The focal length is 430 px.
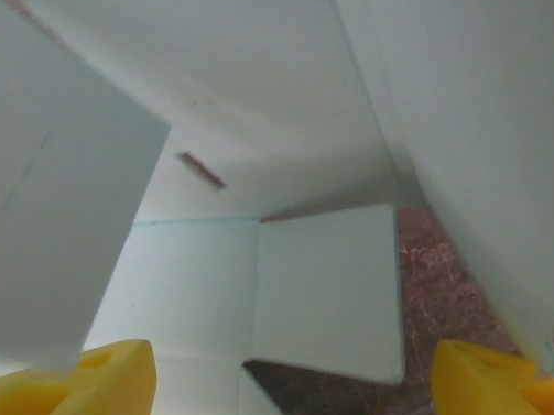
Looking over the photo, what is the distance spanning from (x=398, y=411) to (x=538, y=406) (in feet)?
0.246

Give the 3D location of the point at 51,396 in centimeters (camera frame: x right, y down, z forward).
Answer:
(-3.8, 3.2, 7.4)

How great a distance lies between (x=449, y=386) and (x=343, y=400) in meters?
0.069

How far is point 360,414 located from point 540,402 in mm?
82

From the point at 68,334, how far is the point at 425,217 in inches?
4.76

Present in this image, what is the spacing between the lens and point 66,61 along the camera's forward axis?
0.188 ft

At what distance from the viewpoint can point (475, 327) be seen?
135mm

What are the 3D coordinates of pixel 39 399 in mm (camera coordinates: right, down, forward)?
(-40, 32, 74)

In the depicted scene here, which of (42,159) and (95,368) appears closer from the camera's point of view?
(42,159)

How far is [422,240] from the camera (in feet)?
0.480

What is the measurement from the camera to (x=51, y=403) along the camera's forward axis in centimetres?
7.4

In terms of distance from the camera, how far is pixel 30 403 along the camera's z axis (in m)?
0.074

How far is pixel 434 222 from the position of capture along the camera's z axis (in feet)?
0.475

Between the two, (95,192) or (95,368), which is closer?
(95,192)

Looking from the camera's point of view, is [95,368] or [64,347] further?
[95,368]

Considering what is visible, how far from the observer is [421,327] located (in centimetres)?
14.1

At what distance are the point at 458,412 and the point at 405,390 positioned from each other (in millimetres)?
63

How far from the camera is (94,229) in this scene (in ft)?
0.190

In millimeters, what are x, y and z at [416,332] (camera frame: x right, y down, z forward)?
(46, 42, 141)

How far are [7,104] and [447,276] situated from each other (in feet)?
0.430

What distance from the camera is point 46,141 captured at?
0.181 ft
